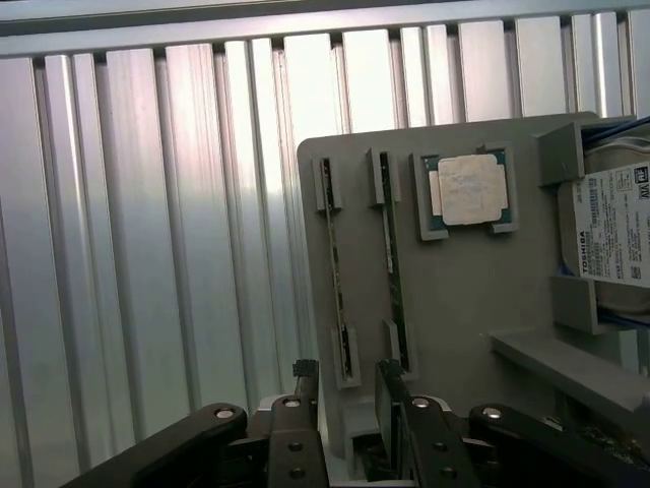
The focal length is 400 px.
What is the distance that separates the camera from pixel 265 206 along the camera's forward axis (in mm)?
270

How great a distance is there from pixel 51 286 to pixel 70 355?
1.92 inches

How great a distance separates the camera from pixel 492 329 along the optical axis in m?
0.27

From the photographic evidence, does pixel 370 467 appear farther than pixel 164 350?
No

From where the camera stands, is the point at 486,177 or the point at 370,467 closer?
the point at 370,467

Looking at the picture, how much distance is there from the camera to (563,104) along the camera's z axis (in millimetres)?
274

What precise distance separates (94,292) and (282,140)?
0.16 meters

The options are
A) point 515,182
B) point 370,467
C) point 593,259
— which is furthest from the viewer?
point 515,182

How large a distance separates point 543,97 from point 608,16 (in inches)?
2.82

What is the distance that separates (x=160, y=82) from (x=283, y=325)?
0.605 feet

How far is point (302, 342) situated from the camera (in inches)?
10.73

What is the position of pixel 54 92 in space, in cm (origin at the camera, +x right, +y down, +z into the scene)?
(-18.0, -10.5, 26.5)

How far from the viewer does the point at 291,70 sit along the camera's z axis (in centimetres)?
26.8

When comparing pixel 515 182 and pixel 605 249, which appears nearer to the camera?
pixel 605 249

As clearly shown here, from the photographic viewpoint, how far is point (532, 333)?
0.26m

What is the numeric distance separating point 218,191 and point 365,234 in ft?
0.33

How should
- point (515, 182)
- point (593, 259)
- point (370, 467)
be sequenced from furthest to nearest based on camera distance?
point (515, 182) > point (593, 259) > point (370, 467)

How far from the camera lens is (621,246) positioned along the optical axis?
210 mm

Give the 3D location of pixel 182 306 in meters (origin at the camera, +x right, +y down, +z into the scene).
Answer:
(-0.096, 0.039, 0.270)

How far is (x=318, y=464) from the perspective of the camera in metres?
0.08

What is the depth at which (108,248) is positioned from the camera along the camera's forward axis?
268mm

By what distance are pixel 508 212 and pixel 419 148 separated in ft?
0.23

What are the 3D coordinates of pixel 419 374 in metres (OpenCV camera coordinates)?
(0.064, 0.084, 0.266)
